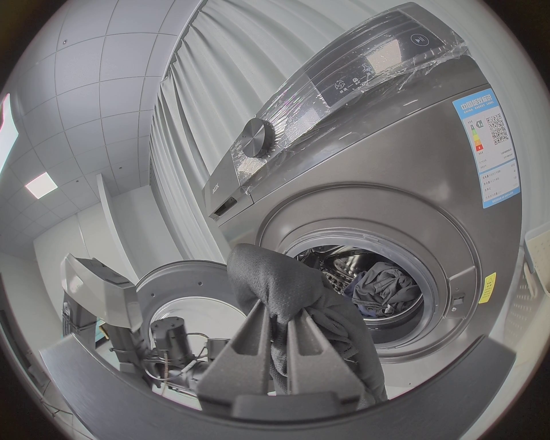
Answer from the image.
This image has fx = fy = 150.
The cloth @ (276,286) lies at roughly 7.4 centimetres from the camera.
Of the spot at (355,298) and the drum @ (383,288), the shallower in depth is the drum @ (383,288).
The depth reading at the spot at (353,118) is 12.7 centimetres.
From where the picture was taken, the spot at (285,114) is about 17.0 centimetres away.
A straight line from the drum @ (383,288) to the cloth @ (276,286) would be 39.5 centimetres long.
